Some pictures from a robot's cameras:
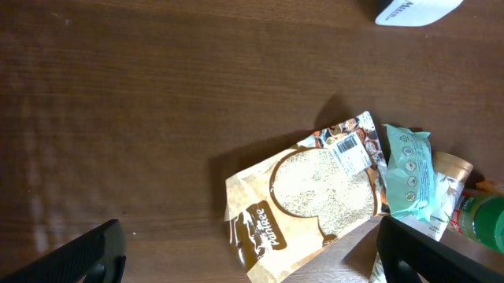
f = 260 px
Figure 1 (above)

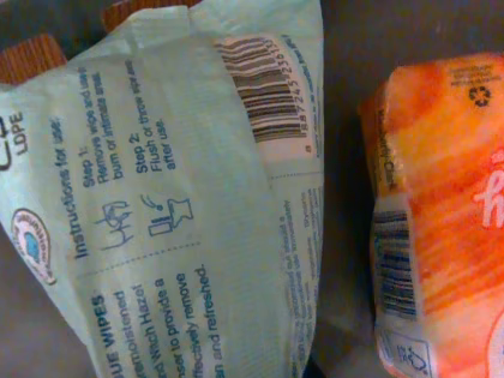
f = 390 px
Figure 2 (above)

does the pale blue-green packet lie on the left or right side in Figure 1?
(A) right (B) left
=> (A)
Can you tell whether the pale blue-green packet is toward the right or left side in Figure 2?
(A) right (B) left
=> (B)
